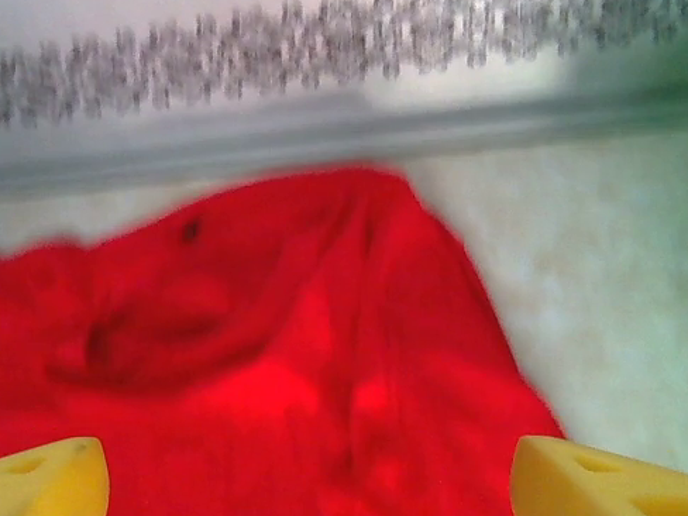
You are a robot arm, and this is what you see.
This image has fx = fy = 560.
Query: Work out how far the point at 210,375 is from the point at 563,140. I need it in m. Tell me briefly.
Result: About 0.29 m.
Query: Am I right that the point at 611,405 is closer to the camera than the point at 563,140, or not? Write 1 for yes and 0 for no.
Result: 1
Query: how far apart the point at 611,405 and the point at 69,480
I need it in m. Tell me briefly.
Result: Around 0.31 m.
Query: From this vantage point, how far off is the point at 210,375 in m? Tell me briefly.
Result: It's roughly 0.35 m from the lens.
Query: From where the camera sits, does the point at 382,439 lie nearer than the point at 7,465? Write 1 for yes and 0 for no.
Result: 0
